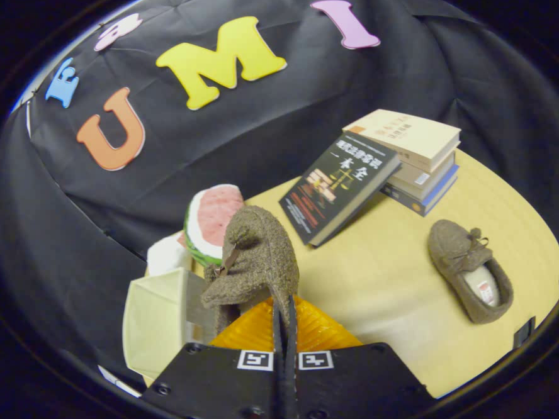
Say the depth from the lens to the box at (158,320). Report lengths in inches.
Somewhere near 13.2 in.
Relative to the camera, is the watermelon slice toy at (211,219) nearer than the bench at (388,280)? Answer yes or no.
No
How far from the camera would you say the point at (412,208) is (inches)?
Close to 14.6 in.
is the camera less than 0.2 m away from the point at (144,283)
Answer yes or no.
No
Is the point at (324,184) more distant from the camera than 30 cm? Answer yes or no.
Yes
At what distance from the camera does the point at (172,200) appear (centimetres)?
That's 74.0 cm.
